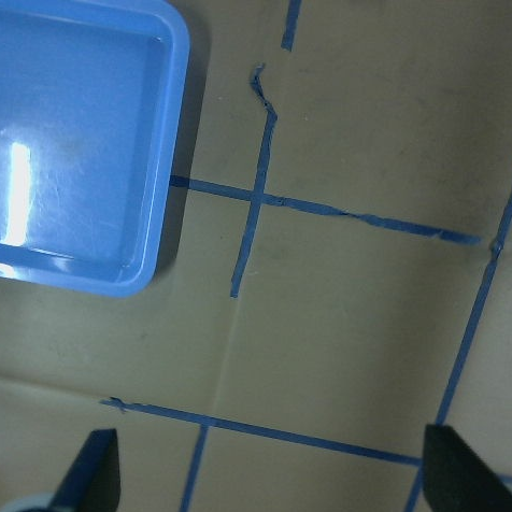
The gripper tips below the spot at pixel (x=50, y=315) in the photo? yes
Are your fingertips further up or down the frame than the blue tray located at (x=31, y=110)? down
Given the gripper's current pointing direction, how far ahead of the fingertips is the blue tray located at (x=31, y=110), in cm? 31.5
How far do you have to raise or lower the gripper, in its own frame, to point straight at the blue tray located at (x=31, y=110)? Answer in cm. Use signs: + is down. -16.3
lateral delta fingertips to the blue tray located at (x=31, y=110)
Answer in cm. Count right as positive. -19.9
